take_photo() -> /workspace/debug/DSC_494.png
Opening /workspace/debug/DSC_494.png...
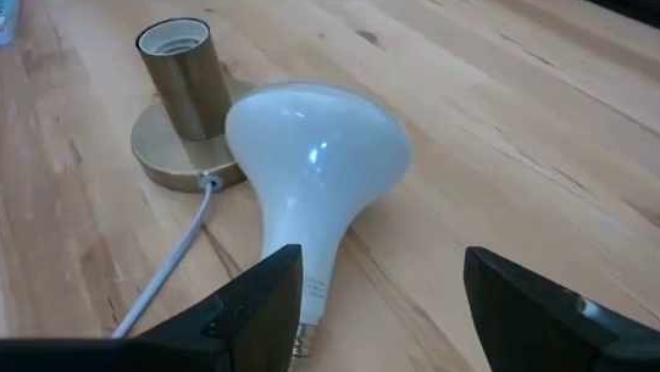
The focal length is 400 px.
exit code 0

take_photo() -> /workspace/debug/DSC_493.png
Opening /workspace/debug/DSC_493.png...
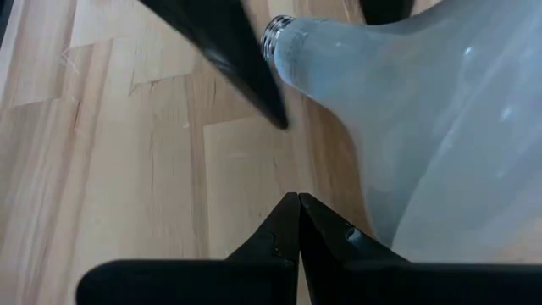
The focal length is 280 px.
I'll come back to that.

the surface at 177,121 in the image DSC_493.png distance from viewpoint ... 0.136 metres
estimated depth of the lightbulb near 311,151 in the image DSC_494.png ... 0.155 metres
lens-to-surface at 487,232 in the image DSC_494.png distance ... 0.181 metres
